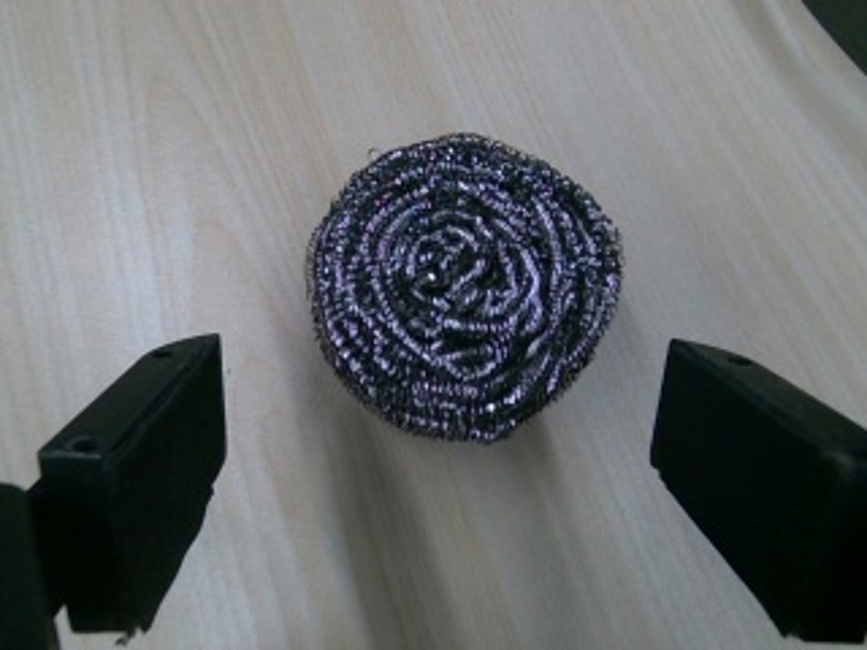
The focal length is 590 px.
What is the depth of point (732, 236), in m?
0.143
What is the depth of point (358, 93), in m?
0.154
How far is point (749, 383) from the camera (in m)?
0.077
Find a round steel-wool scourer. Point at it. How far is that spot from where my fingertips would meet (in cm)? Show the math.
Where the fingertips would meet: at (427, 359), depth ≈ 11.2 cm
Round steel-wool scourer: at (464, 261), depth ≈ 10.4 cm
Forward = object depth - fingertip depth = 10.4 - 11.2 = -0.8 cm
Right of the fingertips ≈ 0.6 cm
Down from the fingertips ≈ -1.8 cm
Straight-line distance = √(forward² + right² + down²) = √((-0.8)² + 0.6² + (-1.8)²) = 2.1 cm
